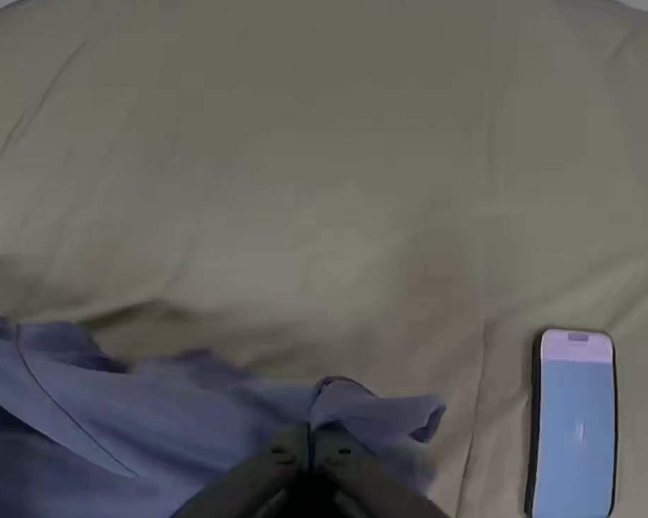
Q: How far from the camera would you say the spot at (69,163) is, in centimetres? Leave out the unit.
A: 40.1
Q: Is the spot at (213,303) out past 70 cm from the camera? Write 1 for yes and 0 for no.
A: 0
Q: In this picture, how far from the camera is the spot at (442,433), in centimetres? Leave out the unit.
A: 24.7
